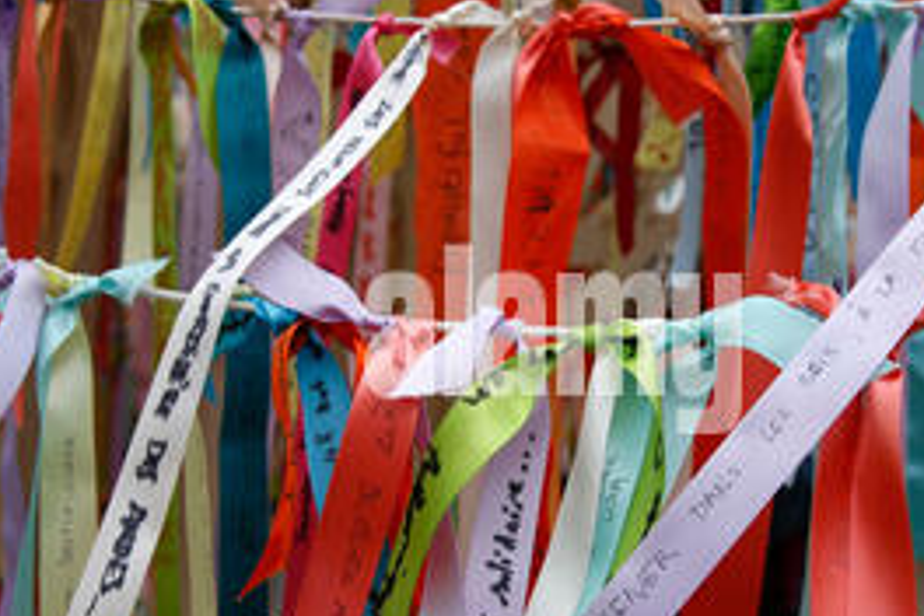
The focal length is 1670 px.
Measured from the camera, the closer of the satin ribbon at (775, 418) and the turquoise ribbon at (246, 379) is the satin ribbon.
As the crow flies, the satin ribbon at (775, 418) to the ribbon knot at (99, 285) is 25.0cm.
